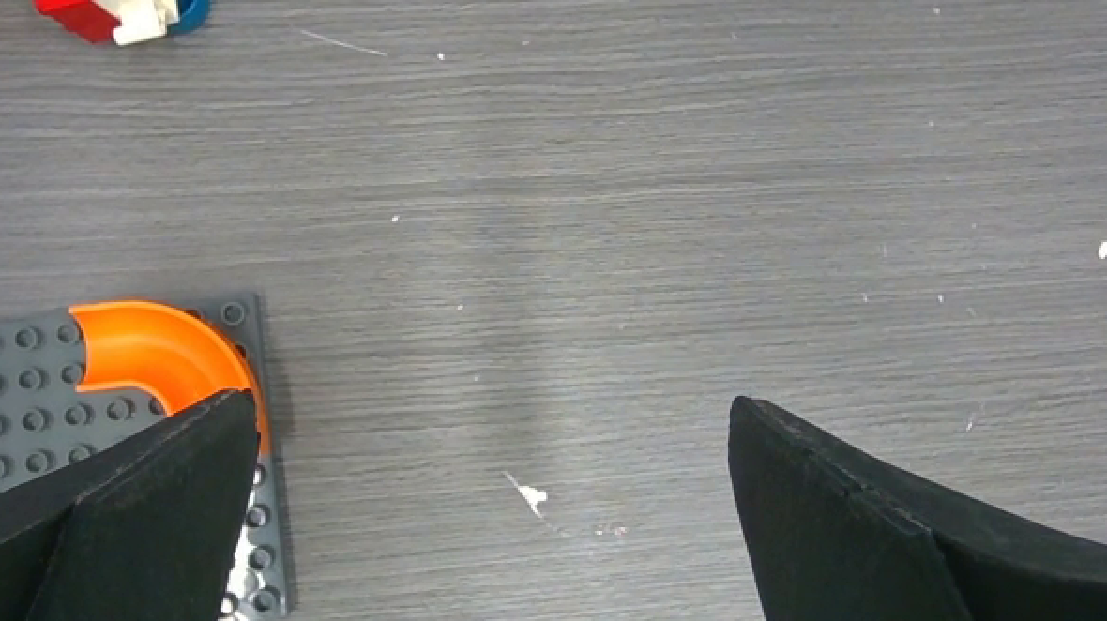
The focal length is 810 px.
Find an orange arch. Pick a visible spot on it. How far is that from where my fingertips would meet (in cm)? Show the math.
Where the fingertips would meet: pixel (490, 414), depth ≈ 14.9 cm
Orange arch: pixel (154, 349), depth ≈ 30.3 cm
Ahead = object depth - fingertip depth = 30.3 - 14.9 = 15.4 cm
Right of the fingertips ≈ -12.8 cm
Down from the fingertips ≈ -0.5 cm
Distance = sqrt(ahead^2 + right^2 + down^2) = sqrt(15.4^2 + (-12.8)^2 + (-0.5)^2) = 20.0 cm
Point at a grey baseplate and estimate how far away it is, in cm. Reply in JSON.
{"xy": [15, 424], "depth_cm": 30.9}
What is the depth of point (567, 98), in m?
0.347
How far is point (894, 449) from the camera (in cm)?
34.4
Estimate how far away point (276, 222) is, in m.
0.334
